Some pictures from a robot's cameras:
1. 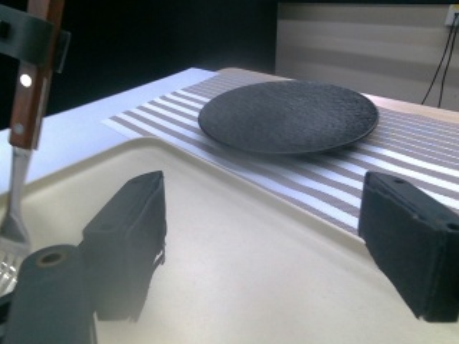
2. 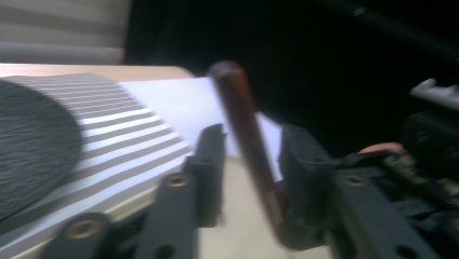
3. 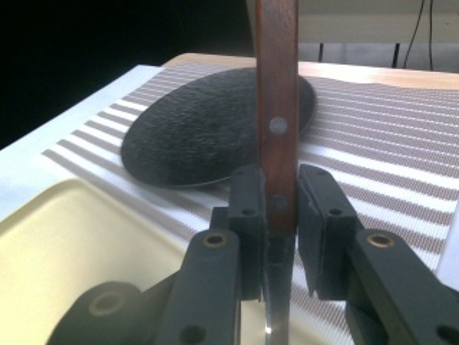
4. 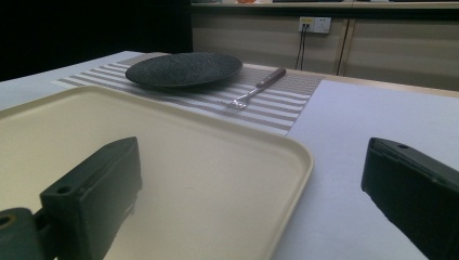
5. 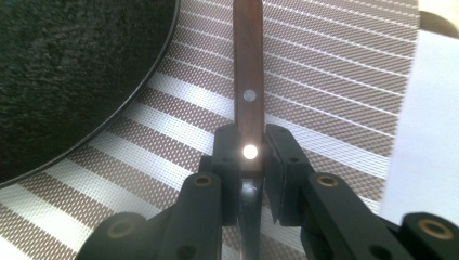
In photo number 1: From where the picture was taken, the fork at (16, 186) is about 195 mm away.
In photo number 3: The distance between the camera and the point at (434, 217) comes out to 193 mm.
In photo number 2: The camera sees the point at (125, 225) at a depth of 64 mm.
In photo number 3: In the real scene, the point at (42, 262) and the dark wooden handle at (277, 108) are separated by 262 mm, point to point.
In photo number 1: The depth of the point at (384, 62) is 1336 mm.
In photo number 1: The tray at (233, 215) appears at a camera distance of 251 mm.
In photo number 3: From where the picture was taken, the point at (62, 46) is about 767 mm away.
